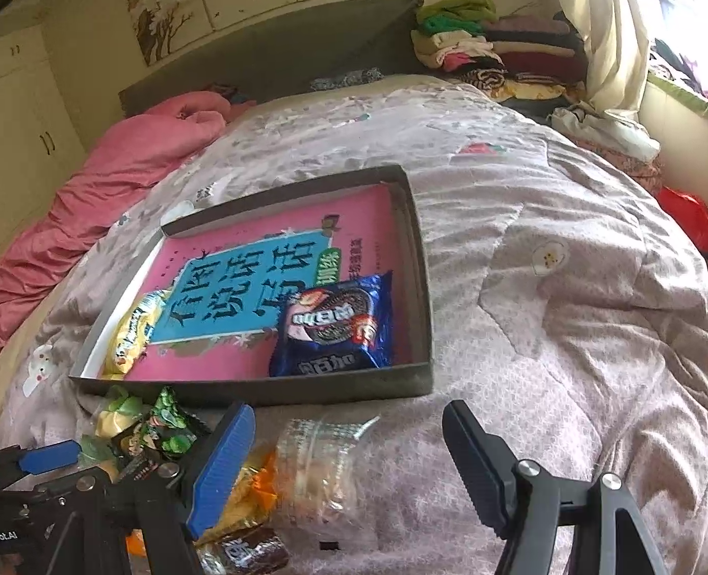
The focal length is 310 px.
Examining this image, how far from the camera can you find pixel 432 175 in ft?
1.048

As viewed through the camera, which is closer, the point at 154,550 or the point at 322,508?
the point at 154,550

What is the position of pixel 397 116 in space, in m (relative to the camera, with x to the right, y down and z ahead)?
(0.096, -0.384, 0.620)

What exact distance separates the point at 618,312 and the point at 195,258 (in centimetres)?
39.6

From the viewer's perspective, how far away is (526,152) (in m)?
0.364

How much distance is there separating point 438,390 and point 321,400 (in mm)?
61

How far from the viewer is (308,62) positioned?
1.562 m

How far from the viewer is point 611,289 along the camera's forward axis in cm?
17.0

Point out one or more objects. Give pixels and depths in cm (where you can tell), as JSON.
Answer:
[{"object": "shallow dark box", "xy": [421, 282]}, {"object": "pink blanket", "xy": [100, 180], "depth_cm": 55.6}, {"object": "soft lumpy pinkish quilt", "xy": [558, 323], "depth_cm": 18.1}, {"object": "clear-wrapped snack", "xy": [319, 471]}, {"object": "blue cookie pack", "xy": [337, 320], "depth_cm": 16.8}, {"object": "pink book", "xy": [253, 236], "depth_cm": 31.0}]

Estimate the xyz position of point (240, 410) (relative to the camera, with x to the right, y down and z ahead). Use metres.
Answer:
(-0.041, 0.043, 0.100)

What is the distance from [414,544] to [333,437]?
0.063 m

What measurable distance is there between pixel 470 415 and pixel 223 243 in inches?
11.96

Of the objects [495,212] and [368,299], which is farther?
[495,212]

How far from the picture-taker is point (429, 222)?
0.264m

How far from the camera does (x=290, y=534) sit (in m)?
0.111

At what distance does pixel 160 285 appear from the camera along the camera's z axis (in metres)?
0.293

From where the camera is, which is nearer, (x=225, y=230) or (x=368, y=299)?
(x=368, y=299)

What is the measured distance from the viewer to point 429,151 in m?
0.403
